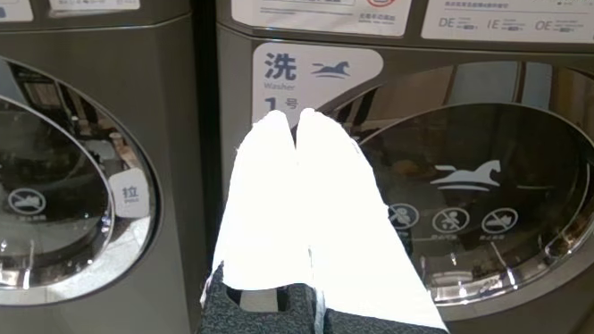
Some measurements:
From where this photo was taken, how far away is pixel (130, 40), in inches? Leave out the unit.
27.0

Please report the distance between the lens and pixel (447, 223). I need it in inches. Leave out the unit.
36.4

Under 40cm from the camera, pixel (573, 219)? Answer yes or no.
No

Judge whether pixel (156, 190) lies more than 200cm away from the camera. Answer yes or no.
No

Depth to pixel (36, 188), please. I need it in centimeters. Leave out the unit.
85.3

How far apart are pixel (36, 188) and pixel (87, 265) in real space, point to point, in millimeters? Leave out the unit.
188

